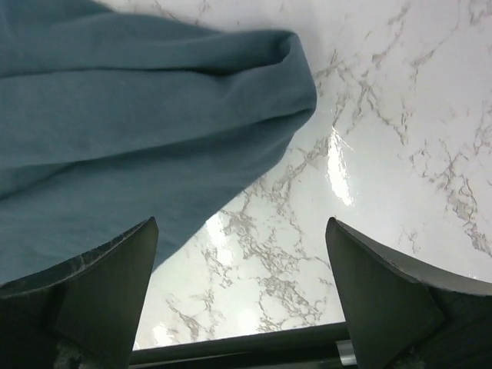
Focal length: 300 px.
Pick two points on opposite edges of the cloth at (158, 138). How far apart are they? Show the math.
Real size ≈ 19.8 cm
Edge pixels: (158, 18), (158, 265)
Size in pixels = 265 - 18 = 247 px
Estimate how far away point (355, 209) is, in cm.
24.1
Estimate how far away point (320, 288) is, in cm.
26.5
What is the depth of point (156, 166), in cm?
20.5
